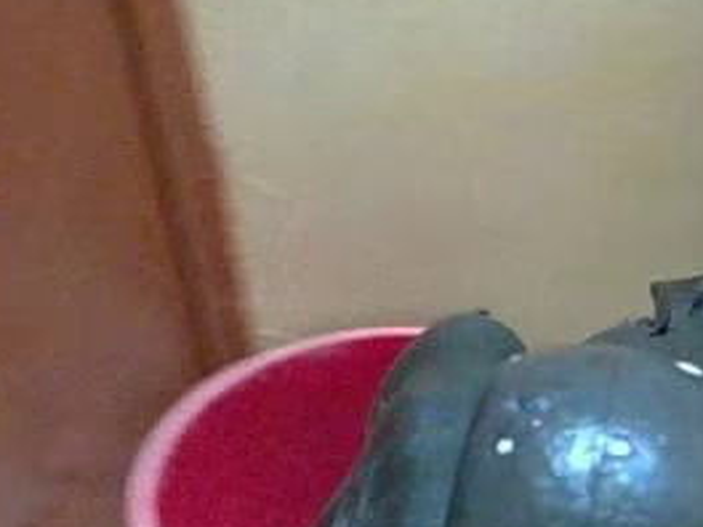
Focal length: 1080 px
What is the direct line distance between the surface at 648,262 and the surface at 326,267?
10.5 inches.
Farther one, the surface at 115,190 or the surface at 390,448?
The surface at 115,190.
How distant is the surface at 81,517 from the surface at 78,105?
15.0 inches.
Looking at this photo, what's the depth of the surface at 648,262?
34.6 inches.
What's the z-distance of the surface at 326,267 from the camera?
32.9 inches.
